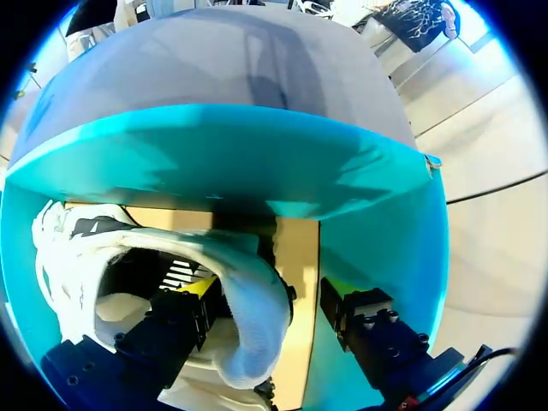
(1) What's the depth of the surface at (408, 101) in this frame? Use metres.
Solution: 1.158 m.
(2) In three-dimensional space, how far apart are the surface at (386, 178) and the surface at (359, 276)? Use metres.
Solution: 0.074 m.
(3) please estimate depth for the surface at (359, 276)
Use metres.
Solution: 0.110 m.
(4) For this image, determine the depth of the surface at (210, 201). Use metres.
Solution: 0.124 m.
